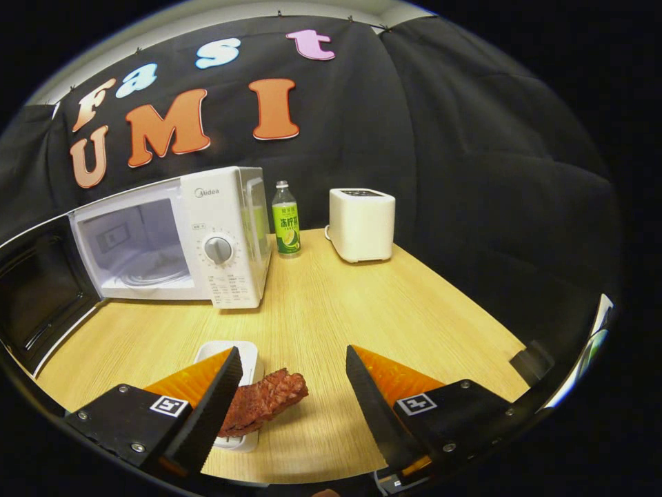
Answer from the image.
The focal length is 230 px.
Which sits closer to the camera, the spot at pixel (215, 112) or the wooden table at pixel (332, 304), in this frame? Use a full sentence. Measured from the camera, the closer of the spot at pixel (215, 112) and the wooden table at pixel (332, 304) is the wooden table at pixel (332, 304).
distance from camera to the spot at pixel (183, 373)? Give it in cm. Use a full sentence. Looking through the camera, the spot at pixel (183, 373) is about 8.1 centimetres away.
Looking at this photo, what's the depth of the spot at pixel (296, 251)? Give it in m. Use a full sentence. The distance between the lens and the spot at pixel (296, 251) is 0.545 metres.
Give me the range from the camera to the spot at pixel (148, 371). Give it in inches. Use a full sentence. The distance between the lens and the spot at pixel (148, 371) is 6.7 inches.
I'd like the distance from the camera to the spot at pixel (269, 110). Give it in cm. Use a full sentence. Looking through the camera, the spot at pixel (269, 110) is about 57.6 centimetres away.
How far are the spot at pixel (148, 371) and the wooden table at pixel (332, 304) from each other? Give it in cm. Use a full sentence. In the real scene, the spot at pixel (148, 371) and the wooden table at pixel (332, 304) are separated by 31.8 centimetres, point to point.
